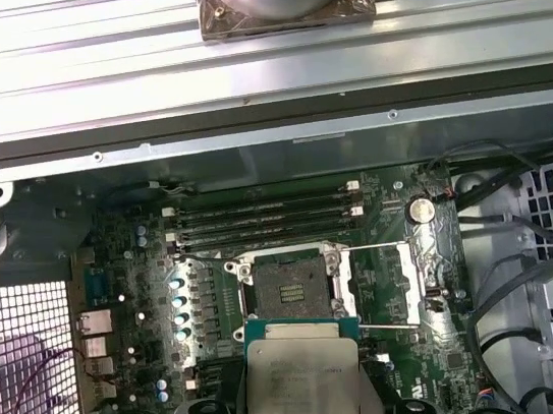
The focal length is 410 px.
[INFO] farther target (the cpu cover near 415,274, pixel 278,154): the cpu cover near 415,274
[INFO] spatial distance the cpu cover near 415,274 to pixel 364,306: 1.9 inches
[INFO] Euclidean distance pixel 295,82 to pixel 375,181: 4.6 inches
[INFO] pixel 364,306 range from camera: 12.7 inches
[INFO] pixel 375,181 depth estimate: 13.1 inches
